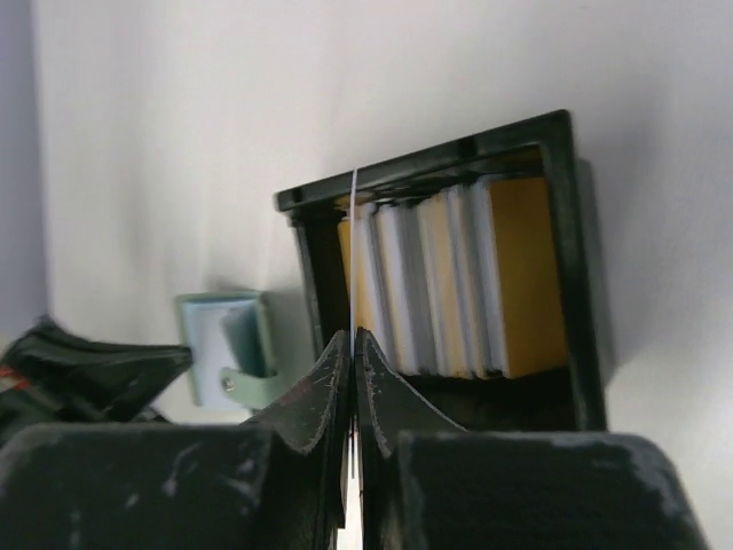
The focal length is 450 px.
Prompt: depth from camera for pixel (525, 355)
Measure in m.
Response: 0.191 m

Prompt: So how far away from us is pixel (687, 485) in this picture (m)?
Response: 0.200 m

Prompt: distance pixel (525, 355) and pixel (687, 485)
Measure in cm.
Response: 9.9 cm

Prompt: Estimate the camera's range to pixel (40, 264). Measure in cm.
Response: 69.8 cm

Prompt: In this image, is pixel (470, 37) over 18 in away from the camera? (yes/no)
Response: no

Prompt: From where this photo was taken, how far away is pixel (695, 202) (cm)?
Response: 18.4 cm

